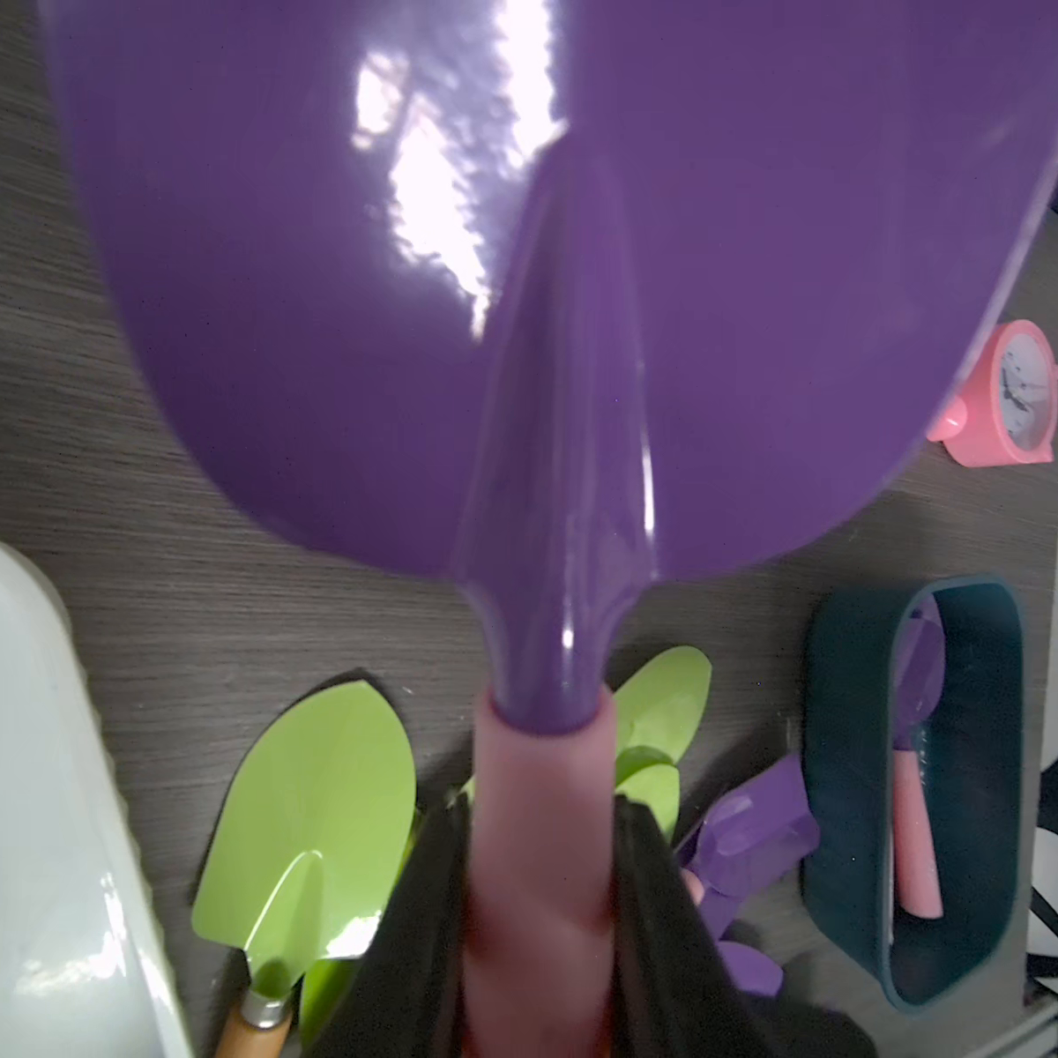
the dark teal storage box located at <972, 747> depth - 42.8 cm
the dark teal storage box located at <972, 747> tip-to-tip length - 24.0 cm
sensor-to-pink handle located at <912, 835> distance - 40.6 cm
